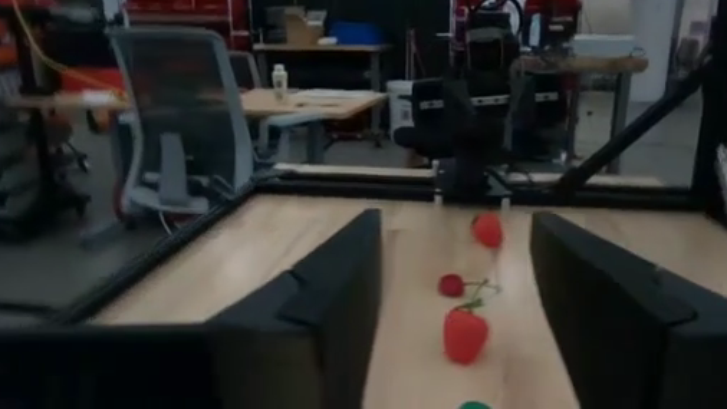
Query: Determine whether the strawberry at (464,325) is narrower than 7 centimeters.
Result: Yes.
Query: Of the strawberry at (464,325) and the small red cherry at (451,286), which sits deeper in the scene?
Result: The small red cherry is more distant.
Query: Please compute the straight-line distance between the strawberry at (464,325) and the small red cherry at (451,286). A rough figure will do.
Result: That's roughly 10 centimeters.
